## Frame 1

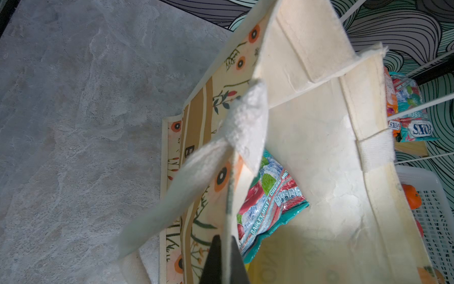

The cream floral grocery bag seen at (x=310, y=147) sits 22.4 cm from the camera.
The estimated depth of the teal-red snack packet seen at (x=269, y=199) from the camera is 22.0 cm.
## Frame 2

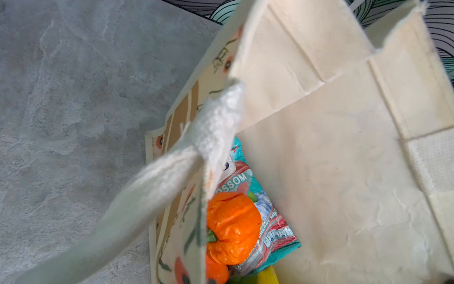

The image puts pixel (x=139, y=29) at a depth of 44.2 cm.
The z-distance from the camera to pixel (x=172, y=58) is 45.7 cm.
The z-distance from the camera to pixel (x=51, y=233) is 27.0 cm.
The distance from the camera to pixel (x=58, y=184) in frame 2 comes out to 29.1 cm.
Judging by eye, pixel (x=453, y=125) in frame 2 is 17.1 cm from the camera.
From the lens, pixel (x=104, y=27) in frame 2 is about 40.7 cm away.
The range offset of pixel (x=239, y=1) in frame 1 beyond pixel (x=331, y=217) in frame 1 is 22.3 cm.
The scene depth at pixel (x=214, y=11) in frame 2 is 55.3 cm.
